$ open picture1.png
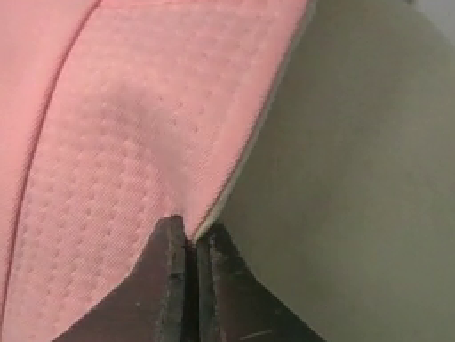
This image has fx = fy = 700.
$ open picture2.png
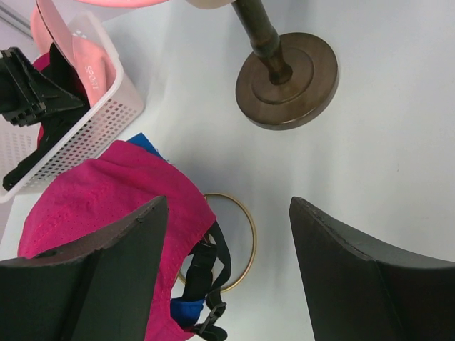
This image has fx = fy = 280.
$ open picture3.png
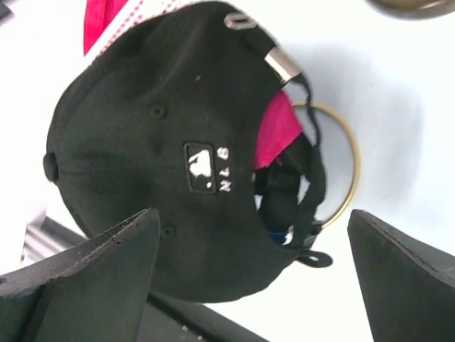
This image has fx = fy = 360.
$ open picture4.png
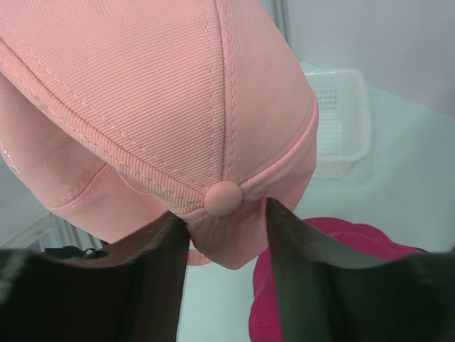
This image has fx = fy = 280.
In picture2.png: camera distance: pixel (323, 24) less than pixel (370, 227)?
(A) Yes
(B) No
(B) No

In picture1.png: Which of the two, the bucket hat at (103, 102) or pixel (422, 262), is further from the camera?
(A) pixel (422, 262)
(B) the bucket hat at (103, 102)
(A) pixel (422, 262)

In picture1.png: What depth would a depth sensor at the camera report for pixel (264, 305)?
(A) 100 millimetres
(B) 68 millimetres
(A) 100 millimetres

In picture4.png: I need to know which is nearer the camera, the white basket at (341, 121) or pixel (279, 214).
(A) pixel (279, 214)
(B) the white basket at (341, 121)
(A) pixel (279, 214)

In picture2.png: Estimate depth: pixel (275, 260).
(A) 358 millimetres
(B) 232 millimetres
(A) 358 millimetres

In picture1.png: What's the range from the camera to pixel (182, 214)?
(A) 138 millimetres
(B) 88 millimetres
(A) 138 millimetres

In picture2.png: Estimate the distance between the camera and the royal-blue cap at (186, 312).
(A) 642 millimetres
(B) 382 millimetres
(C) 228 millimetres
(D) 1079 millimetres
(C) 228 millimetres

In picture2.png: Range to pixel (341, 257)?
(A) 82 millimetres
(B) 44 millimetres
(A) 82 millimetres

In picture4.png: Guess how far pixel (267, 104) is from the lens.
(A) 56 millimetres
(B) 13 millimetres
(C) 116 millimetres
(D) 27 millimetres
(C) 116 millimetres

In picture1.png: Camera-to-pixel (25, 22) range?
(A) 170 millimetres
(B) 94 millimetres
(A) 170 millimetres

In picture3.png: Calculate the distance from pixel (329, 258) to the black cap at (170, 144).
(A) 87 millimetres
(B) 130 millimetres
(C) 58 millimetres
(B) 130 millimetres

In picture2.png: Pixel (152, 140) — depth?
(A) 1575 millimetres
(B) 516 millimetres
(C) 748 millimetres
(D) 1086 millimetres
(B) 516 millimetres

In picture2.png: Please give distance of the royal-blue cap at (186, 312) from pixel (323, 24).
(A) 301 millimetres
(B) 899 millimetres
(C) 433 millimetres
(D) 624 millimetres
(C) 433 millimetres

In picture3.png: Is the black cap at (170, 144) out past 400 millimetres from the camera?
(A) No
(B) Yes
(A) No

